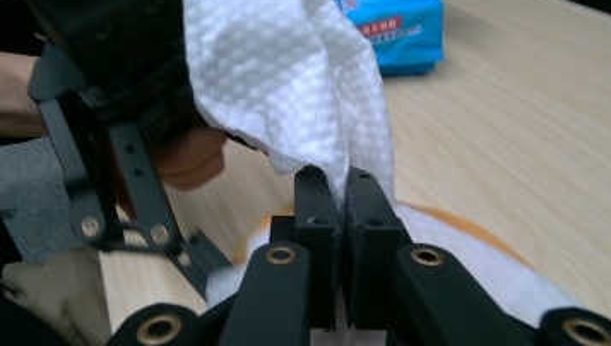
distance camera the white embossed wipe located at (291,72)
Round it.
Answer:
4 inches
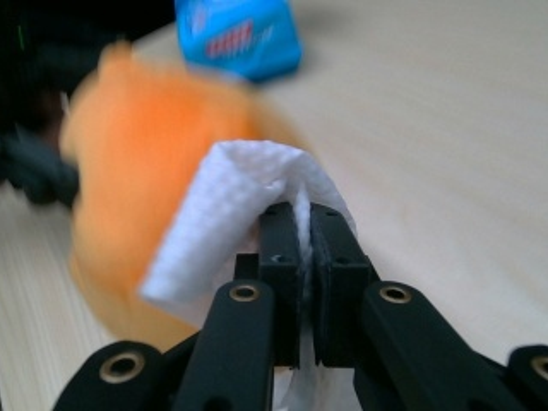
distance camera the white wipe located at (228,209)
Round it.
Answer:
4 inches
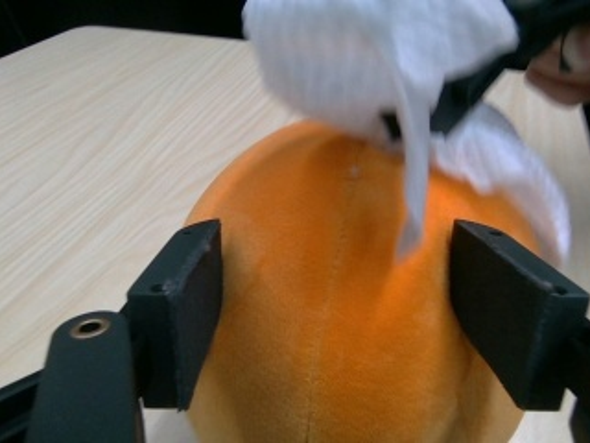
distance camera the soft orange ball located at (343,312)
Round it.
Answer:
3 inches
